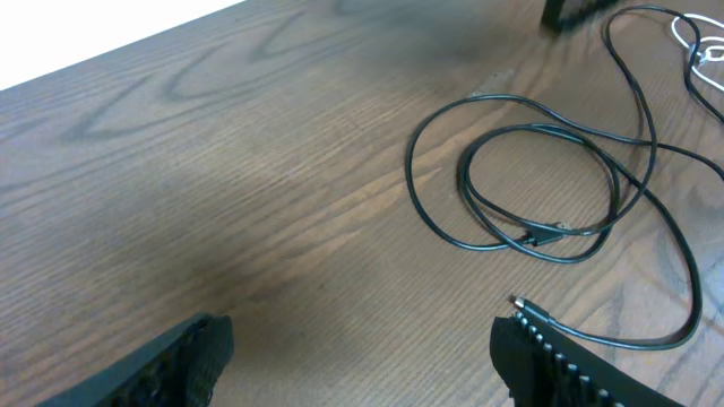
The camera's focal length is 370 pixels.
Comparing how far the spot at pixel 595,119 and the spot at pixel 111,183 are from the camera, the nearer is the spot at pixel 111,183.
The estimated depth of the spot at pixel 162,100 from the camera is 15 inches.
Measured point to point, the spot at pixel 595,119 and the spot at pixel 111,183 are 20 inches apart.
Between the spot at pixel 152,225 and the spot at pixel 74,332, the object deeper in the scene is the spot at pixel 152,225.
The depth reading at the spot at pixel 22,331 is 10 inches.
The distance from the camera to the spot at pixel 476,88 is 17 inches.
